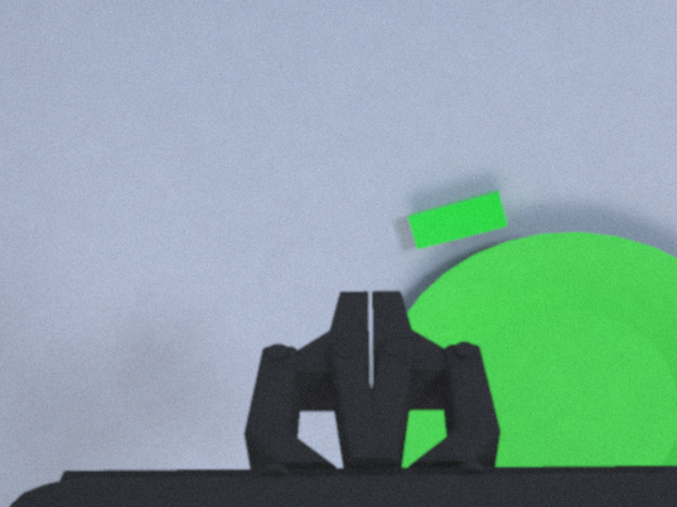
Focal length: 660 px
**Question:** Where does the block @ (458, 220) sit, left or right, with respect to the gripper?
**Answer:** right

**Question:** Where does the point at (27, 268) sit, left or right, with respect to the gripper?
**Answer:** left

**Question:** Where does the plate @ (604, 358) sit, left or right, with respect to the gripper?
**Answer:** right

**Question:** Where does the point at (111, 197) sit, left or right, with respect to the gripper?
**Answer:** left

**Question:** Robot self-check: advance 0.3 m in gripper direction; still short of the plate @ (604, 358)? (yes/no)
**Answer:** No.

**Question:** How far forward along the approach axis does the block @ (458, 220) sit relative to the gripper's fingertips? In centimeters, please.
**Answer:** 17.7

